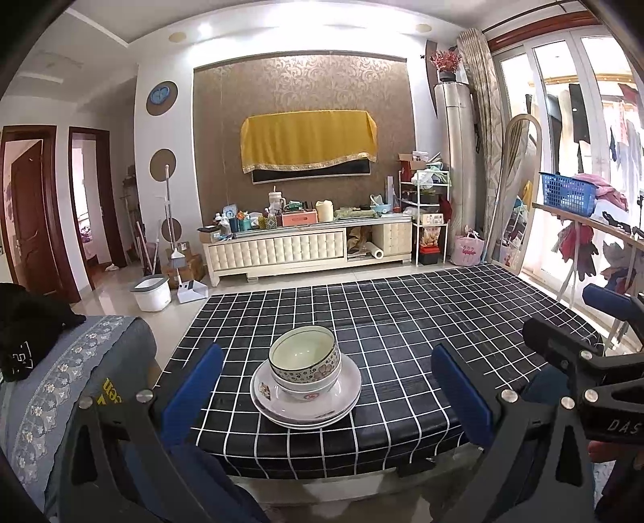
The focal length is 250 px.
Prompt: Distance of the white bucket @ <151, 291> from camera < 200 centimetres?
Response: Yes

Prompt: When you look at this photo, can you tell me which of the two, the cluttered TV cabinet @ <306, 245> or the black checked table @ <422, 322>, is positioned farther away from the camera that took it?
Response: The cluttered TV cabinet

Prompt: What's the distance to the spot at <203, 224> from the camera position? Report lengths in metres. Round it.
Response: 2.04 metres

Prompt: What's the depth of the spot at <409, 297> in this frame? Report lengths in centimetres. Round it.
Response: 69 centimetres

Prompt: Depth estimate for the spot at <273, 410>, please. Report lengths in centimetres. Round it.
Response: 30 centimetres

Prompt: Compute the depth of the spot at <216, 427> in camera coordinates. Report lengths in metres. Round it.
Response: 0.31 metres

